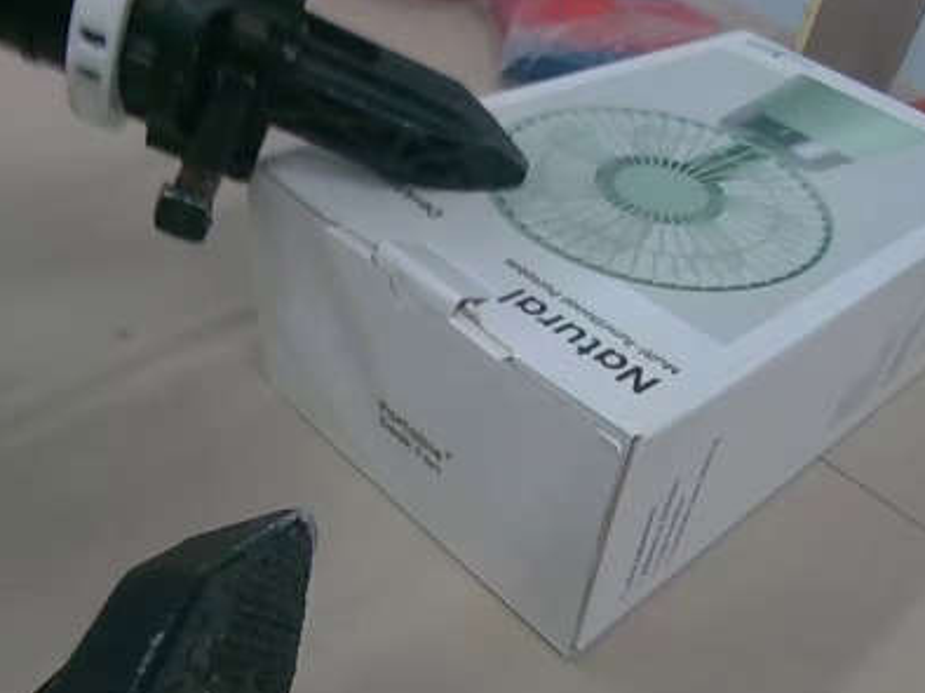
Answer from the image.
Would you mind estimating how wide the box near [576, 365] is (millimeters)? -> 164 millimeters
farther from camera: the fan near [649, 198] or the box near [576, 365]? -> the fan
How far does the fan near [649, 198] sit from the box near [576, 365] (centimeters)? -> 8.9 centimeters
